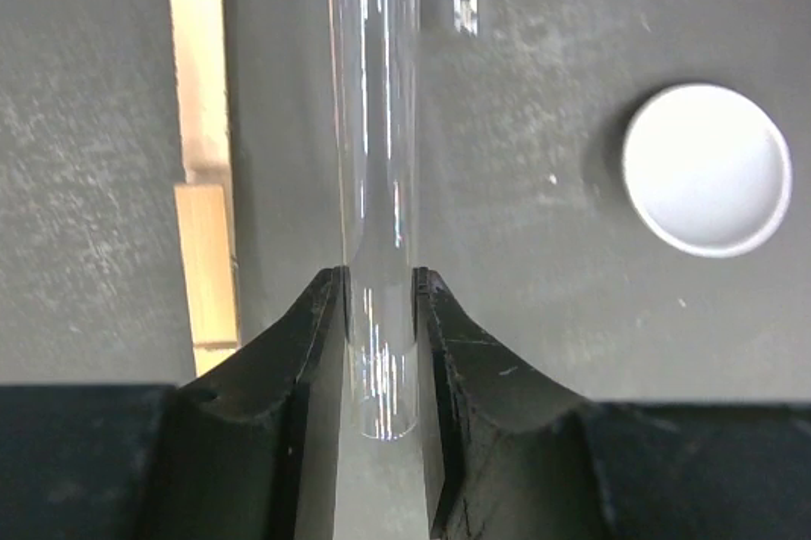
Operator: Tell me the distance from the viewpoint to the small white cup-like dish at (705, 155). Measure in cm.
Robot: I'd estimate 18.6 cm.
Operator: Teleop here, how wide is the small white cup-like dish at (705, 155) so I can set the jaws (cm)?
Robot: Probably around 5.2 cm.
